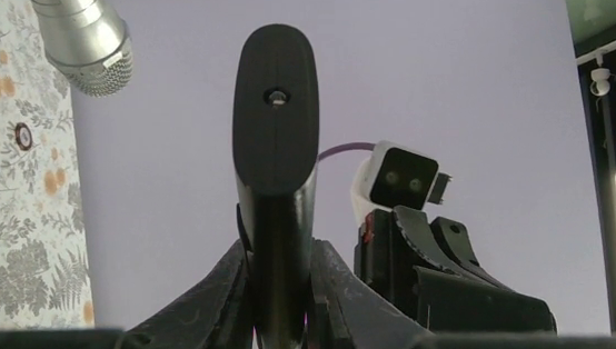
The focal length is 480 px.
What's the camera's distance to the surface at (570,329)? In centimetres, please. 89.4 centimetres.
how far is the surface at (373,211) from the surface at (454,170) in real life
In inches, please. 25.2 inches.
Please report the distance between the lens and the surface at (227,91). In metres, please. 0.891 metres.
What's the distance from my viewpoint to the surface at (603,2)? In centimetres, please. 197.2 centimetres.
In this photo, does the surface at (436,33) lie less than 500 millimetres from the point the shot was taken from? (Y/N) N.
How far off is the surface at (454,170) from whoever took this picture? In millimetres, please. 896 millimetres.
